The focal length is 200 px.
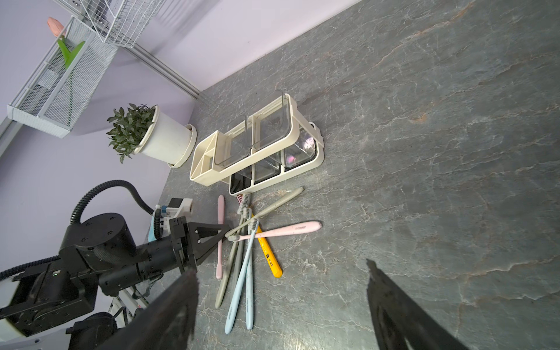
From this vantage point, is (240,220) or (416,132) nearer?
(416,132)

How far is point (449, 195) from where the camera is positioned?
22.0cm

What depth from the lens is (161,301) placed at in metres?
0.075

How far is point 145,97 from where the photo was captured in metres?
0.751

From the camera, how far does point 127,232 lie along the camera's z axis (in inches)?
11.16

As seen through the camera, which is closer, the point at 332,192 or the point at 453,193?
the point at 453,193

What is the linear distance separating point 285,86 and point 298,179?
24.2 cm

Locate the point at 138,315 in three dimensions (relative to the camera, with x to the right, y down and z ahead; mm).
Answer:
(-50, 47, 68)

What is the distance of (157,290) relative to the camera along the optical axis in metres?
0.509

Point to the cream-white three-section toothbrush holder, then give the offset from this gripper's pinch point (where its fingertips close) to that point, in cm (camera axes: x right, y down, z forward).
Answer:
(205,180), offset (-14.1, -3.3, 26.9)

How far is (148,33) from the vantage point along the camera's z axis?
2.181 feet

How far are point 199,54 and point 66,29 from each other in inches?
13.64

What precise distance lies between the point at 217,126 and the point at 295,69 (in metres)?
0.302

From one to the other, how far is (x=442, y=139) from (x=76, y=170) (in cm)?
89.7

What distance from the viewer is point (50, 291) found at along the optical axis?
246 mm

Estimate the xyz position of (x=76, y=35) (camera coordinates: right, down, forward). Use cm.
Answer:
(-58.4, -35.6, 55.7)

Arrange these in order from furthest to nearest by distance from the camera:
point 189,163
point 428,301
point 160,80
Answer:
point 160,80, point 189,163, point 428,301

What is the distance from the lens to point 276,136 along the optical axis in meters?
0.284
